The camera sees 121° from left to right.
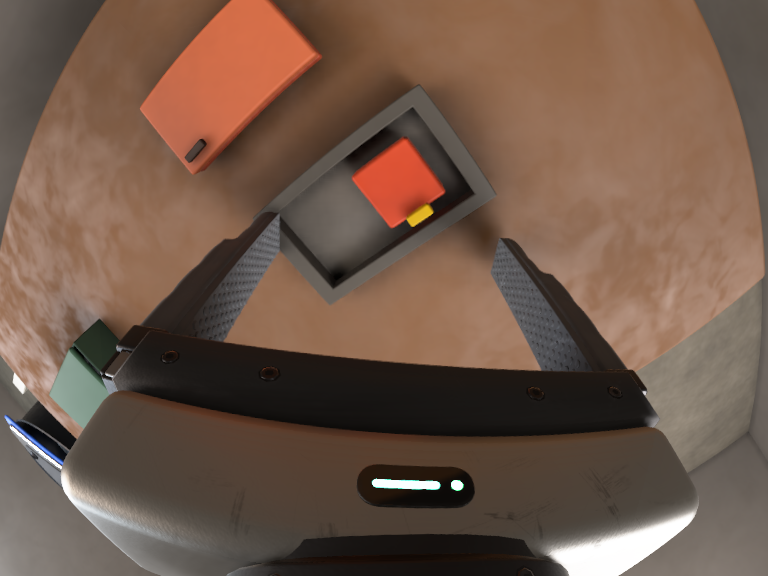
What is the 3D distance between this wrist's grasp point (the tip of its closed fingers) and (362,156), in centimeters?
5.1

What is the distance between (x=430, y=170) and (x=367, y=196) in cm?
3.6

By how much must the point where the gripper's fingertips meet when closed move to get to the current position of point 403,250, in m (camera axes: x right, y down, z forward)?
(0.008, 0.005, -0.003)

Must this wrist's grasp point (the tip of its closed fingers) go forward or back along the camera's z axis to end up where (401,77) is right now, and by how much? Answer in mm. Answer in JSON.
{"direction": "back", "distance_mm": 33}

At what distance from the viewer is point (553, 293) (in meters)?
0.145

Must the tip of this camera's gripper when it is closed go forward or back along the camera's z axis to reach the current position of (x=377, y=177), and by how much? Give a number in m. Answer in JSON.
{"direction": "back", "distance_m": 0.026}

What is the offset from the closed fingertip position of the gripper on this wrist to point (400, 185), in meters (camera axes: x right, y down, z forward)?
(0.006, -0.027, -0.025)

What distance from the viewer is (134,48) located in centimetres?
16.4

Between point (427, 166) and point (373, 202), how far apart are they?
0.112ft

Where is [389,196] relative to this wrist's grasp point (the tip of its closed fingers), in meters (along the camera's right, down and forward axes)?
(0.000, -0.022, -0.021)

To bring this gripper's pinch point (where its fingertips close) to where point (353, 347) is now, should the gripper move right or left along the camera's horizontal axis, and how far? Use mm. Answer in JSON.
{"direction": "left", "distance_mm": 25}

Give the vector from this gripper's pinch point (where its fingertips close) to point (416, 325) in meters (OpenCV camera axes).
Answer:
(0.020, 0.052, 0.042)

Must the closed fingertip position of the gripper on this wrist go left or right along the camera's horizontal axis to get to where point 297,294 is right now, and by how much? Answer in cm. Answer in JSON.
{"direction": "left", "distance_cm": 6.2}

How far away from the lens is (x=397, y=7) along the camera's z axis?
6.08 inches

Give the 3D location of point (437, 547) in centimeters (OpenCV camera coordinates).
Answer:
(0.7, 3.4, 3.9)

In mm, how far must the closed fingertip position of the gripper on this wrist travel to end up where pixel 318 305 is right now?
73

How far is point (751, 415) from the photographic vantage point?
139.9cm

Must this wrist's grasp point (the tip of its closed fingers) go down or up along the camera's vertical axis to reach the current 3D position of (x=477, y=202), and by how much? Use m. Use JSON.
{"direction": "up", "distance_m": 0.020}

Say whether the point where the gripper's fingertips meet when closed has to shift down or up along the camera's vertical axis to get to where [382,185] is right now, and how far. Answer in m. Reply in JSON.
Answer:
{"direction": "up", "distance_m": 0.027}

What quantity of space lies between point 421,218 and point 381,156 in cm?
3.8
